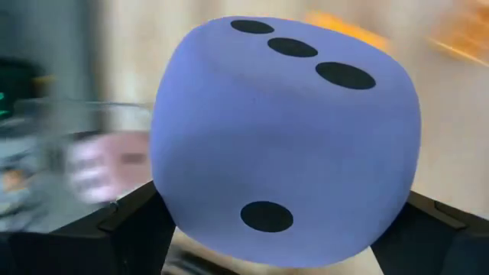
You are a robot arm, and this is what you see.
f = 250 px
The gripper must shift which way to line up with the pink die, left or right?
Left
